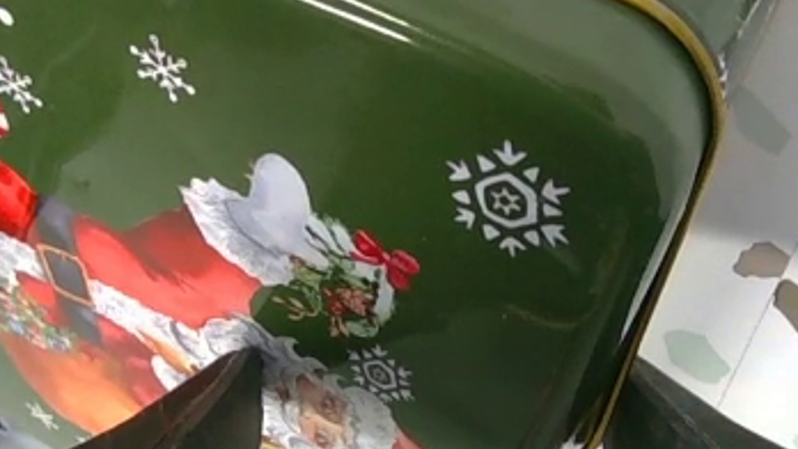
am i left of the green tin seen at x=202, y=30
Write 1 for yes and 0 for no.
0
